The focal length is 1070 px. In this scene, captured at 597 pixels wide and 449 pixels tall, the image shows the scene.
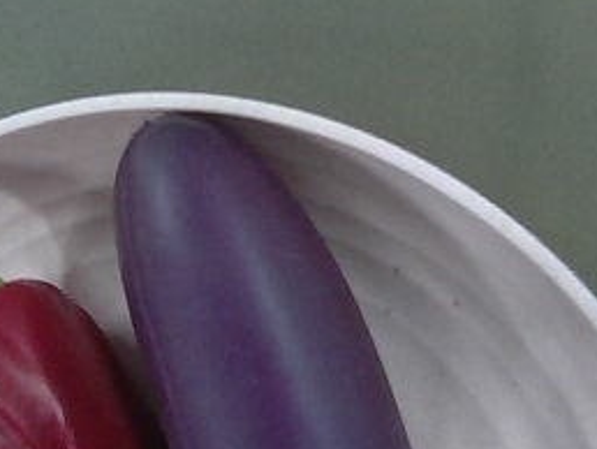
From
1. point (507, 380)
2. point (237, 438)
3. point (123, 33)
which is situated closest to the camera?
point (237, 438)

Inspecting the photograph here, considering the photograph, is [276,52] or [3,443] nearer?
[3,443]

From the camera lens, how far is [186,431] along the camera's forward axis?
0.175 m

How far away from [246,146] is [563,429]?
7.5cm

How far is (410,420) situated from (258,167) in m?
0.057

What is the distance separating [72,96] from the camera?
8.83 inches

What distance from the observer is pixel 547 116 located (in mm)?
206

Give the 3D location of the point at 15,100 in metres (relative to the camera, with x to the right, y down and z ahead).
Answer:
(-0.060, -0.026, 0.227)

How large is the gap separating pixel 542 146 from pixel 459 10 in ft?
0.101

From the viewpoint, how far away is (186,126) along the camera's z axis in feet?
0.604

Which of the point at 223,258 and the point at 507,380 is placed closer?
the point at 223,258

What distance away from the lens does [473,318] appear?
19.7cm

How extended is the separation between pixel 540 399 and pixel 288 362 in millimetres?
51

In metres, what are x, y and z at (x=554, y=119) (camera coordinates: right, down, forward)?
(0.048, -0.020, 0.206)

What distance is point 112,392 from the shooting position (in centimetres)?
18.7

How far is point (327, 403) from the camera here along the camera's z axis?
6.76 inches

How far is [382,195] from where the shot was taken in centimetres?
18.9

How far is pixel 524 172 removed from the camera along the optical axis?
0.676 ft

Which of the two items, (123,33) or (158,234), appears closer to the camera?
(158,234)

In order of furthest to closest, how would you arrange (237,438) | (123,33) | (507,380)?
(123,33) → (507,380) → (237,438)

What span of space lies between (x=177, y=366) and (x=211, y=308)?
0.037 ft

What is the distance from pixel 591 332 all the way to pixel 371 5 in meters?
0.078

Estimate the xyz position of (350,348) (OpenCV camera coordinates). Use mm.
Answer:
(8, 20, 177)
